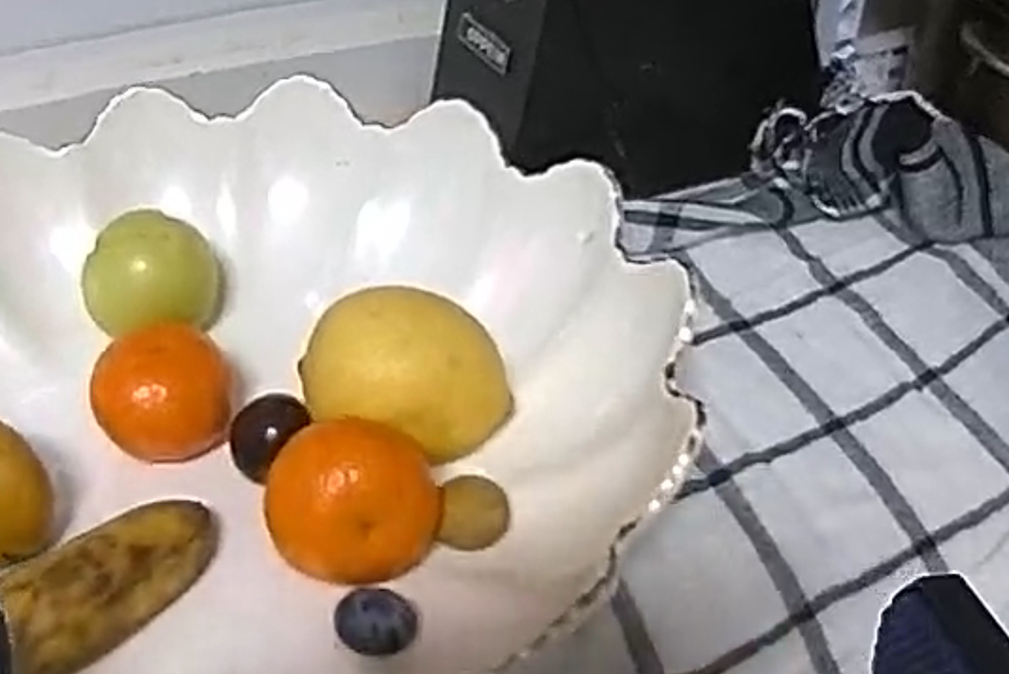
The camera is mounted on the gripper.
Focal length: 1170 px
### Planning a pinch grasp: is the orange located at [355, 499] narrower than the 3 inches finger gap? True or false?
true

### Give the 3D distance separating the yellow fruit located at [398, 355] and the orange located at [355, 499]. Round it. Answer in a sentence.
Measured point to point, the yellow fruit located at [398, 355] and the orange located at [355, 499] are 2 inches apart.

